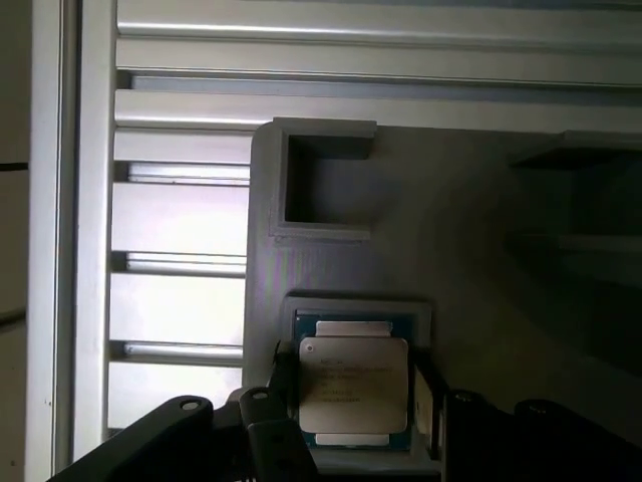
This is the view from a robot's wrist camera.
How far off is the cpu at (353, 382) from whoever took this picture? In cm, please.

15.4

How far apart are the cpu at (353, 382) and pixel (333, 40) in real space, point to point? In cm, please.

14.3

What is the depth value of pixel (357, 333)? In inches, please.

6.3

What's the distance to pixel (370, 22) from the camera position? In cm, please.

16.9

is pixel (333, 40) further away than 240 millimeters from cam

nope

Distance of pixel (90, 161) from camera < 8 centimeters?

nope

